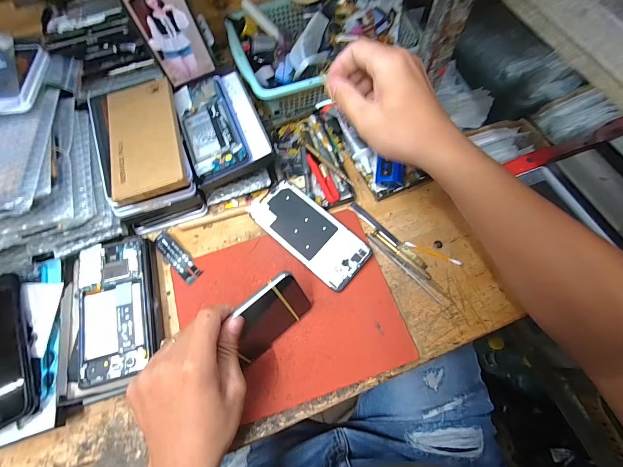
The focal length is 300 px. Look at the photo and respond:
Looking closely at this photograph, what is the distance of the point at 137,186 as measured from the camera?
0.340 m

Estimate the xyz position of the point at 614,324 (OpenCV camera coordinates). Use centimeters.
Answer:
(23.2, 7.0, 23.1)

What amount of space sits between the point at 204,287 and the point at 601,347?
0.396 m

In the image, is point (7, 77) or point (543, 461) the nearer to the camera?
point (7, 77)

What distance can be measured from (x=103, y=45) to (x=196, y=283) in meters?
0.329

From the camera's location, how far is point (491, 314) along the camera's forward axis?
0.357m

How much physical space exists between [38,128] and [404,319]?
47.1 cm

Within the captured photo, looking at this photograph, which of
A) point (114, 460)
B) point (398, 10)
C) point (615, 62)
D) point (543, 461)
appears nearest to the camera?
point (615, 62)

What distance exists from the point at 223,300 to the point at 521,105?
26.61 inches

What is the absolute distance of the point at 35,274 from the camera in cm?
37.9

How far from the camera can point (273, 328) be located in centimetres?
40.9

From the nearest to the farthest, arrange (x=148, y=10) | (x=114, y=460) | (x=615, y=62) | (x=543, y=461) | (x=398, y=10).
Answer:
(x=615, y=62), (x=114, y=460), (x=148, y=10), (x=398, y=10), (x=543, y=461)

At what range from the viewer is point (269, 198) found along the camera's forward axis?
0.407 meters

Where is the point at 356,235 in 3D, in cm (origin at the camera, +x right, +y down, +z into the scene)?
(5.9, 0.2, 39.1)

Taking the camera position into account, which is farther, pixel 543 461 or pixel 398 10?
pixel 543 461

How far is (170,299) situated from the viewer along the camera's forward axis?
15.08 inches

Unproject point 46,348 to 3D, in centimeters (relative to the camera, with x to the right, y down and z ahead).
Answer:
(-29.8, 13.0, 34.0)

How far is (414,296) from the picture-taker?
37.2 cm

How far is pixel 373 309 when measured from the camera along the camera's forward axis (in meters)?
0.361

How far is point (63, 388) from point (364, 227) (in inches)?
15.35

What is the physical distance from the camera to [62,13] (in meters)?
0.372

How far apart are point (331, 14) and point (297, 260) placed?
0.370 m

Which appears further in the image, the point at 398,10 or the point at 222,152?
the point at 398,10
